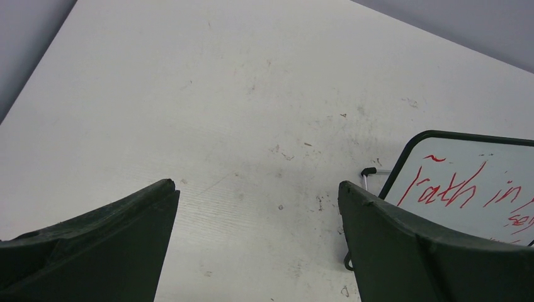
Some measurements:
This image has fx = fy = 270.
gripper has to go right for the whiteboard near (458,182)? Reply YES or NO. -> YES.
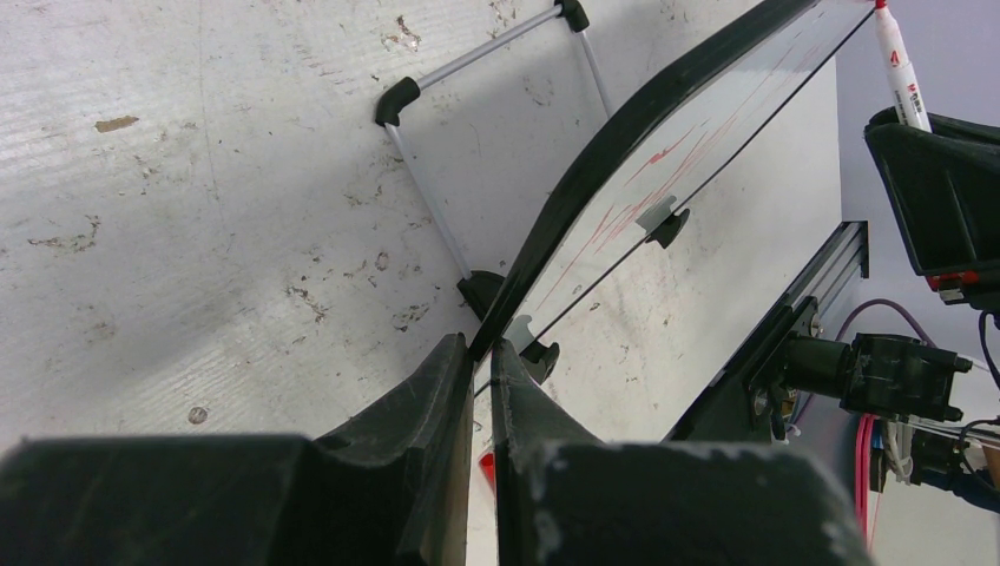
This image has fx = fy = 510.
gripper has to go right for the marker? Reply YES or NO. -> YES.
